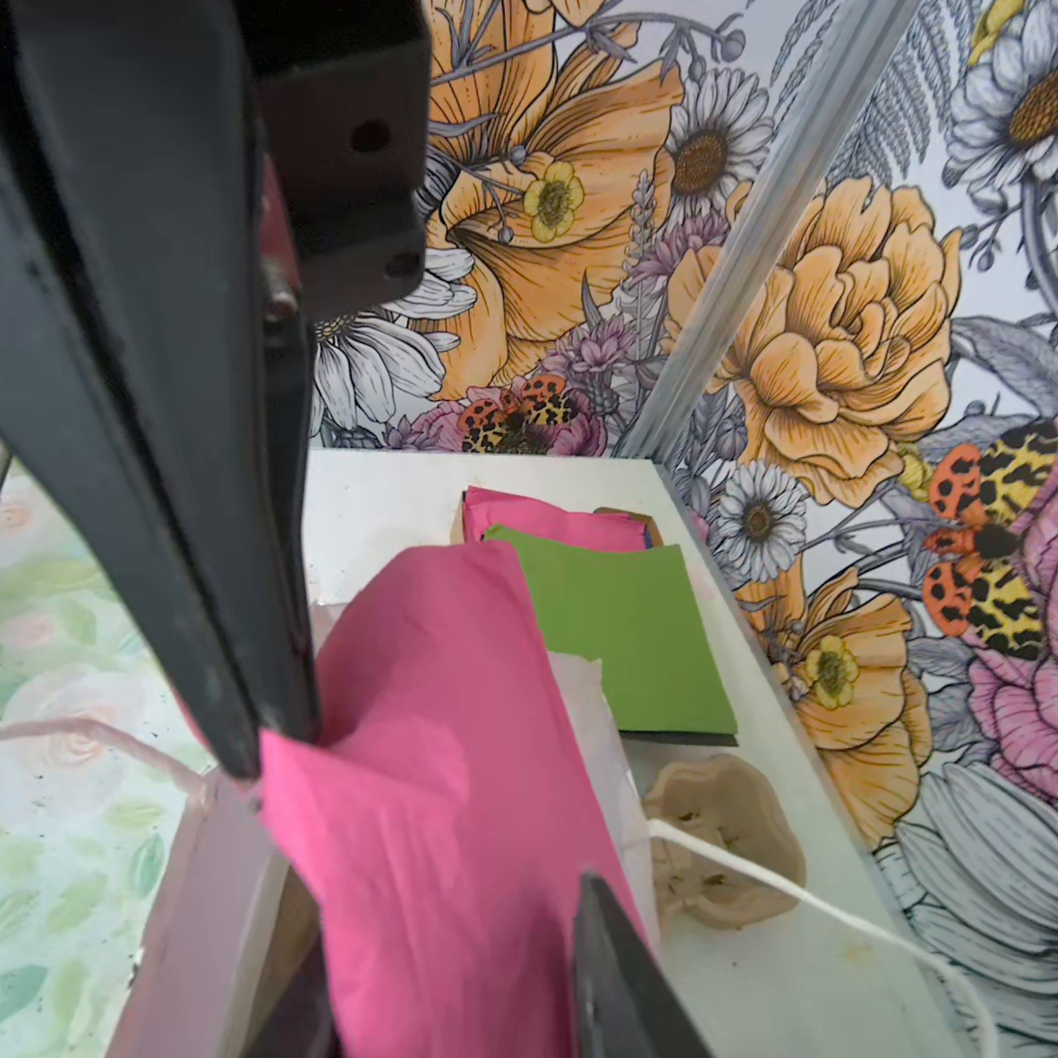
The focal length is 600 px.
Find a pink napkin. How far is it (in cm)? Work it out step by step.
Position in the image: (492, 508)
Edges: (462, 514), (644, 524)
Span in pixels = sqrt((644 - 462)^2 + (524 - 514)^2) = 182 px
Physical span: about 19.2 cm
Depth = focal length * physical span / span in pixels = 600 * 19.2 / 182 = 63.3 cm
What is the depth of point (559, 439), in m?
0.801
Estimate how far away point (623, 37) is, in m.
0.486
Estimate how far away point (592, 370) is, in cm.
72.5
